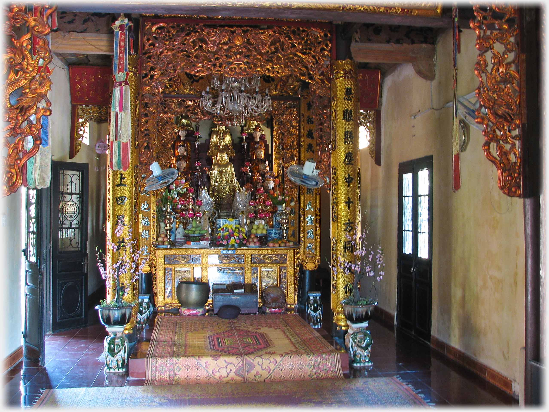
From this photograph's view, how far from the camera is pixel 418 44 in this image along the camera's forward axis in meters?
5.70

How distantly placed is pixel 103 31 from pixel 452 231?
4432 mm

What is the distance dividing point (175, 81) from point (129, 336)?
13.1ft

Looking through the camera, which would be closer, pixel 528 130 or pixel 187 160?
pixel 528 130

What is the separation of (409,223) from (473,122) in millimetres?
1956

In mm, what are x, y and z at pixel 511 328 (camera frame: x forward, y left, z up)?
(4176, -2077, -1071)

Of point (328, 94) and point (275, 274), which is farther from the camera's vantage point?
point (275, 274)

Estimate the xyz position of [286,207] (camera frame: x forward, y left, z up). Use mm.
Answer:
(7730, -200, -28)

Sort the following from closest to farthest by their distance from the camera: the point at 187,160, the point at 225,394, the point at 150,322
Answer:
the point at 225,394, the point at 150,322, the point at 187,160

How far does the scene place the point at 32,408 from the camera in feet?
12.2

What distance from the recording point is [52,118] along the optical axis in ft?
20.4

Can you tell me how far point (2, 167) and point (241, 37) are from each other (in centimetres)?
320

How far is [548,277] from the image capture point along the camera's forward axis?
2768 millimetres

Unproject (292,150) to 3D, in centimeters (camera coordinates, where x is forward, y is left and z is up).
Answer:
(791, -30, 92)

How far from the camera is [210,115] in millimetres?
7707

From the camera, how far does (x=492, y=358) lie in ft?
14.5

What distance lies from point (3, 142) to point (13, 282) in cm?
299

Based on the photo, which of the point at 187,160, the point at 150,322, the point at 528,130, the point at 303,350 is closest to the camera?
the point at 528,130

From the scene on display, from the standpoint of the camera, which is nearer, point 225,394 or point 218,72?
point 225,394

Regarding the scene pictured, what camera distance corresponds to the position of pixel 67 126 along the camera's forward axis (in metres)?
6.84

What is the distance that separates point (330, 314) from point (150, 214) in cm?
310

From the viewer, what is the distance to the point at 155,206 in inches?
289

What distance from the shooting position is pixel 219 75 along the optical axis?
6902mm
